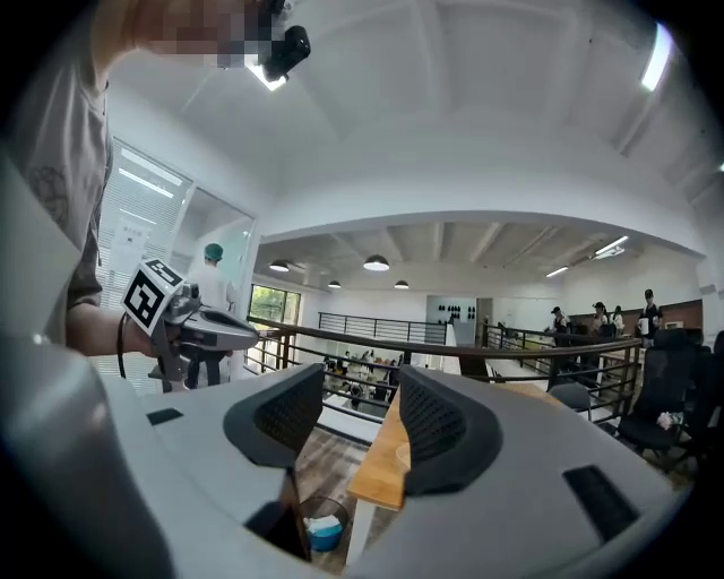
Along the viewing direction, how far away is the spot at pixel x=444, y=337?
roughly 600 centimetres
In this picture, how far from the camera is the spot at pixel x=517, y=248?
roughly 394 centimetres
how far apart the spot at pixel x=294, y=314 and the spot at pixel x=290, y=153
roughly 594 centimetres
